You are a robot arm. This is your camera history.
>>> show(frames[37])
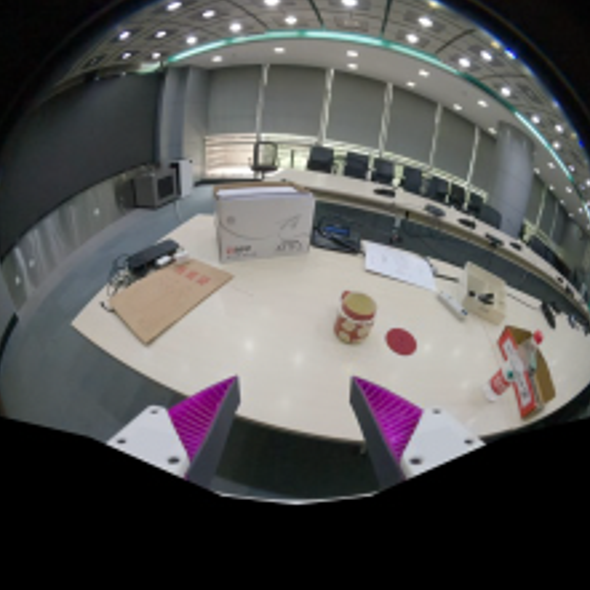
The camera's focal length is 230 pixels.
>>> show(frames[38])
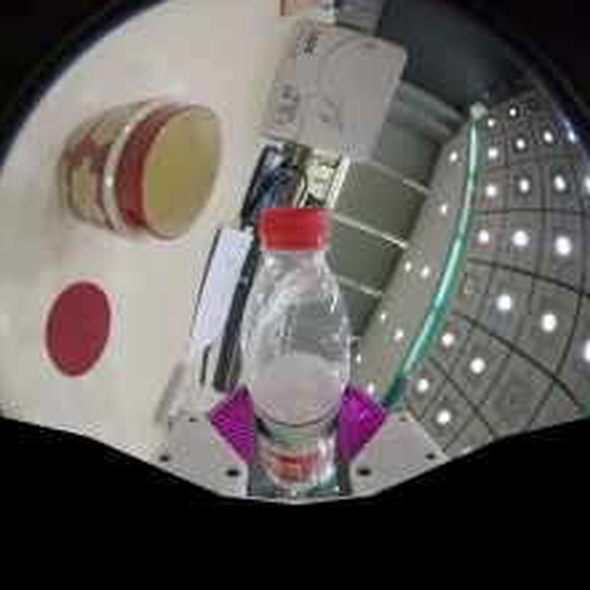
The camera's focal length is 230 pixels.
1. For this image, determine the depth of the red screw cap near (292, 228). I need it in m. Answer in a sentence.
I'd say 0.09 m.
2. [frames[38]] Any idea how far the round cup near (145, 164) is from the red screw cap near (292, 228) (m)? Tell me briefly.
Best guess: 0.07 m.
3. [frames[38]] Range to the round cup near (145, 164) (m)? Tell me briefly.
Maybe 0.07 m.
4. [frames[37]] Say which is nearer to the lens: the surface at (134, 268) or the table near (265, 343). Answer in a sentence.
The table near (265, 343) is nearer the lens.
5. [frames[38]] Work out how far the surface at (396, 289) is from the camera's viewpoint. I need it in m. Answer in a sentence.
I'd estimate 4.70 m.
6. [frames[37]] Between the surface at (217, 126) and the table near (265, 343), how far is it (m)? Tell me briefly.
Just about 5.41 m.
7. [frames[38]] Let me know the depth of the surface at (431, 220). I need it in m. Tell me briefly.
3.82 m from the camera.
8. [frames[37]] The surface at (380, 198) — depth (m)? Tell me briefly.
Approximately 1.79 m.
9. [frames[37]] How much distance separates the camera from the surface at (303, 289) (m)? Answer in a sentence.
The depth is 0.67 m.
